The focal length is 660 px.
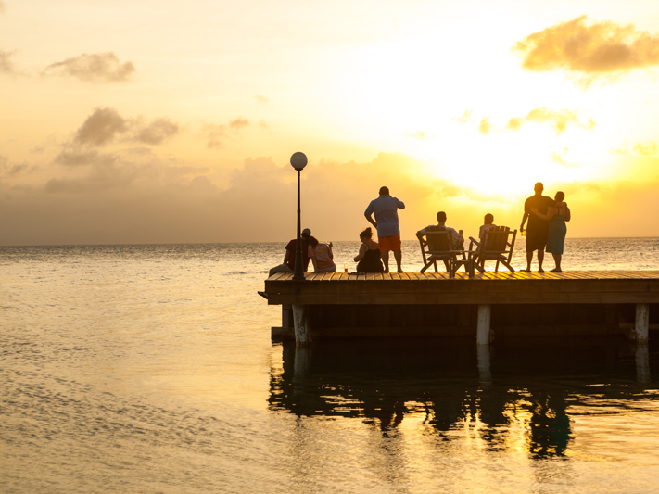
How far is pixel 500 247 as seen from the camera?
1426 cm

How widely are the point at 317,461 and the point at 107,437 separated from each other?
2.75 meters

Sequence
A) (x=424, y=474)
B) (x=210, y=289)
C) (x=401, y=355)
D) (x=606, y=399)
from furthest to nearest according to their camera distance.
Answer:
(x=210, y=289) → (x=401, y=355) → (x=606, y=399) → (x=424, y=474)

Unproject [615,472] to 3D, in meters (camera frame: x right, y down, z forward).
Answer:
(2.71, 2.13, 6.20)

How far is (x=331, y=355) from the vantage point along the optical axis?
13416mm

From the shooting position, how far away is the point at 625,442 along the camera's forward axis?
7.15 meters

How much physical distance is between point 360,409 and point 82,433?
3.54 meters

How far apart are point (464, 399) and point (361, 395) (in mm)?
1524

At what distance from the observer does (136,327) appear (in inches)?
773

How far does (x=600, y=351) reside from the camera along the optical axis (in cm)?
1344

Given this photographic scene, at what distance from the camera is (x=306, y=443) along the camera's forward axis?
24.4 ft

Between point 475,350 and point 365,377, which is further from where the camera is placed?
point 475,350

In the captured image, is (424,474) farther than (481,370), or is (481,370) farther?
(481,370)

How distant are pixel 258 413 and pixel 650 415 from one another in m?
5.10

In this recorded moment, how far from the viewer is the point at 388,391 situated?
1013cm

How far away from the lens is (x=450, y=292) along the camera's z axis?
42.4 ft

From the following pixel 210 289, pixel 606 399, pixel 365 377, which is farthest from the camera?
pixel 210 289

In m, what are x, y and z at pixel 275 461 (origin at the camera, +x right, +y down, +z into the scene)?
(-0.56, 2.21, 6.85)

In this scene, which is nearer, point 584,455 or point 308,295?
point 584,455

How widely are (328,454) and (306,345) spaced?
23.2 feet

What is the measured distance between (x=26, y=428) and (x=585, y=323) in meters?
11.5

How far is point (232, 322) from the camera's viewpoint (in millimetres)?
20561

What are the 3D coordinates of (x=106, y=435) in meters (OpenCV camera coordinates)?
(-2.69, 2.27, 8.01)
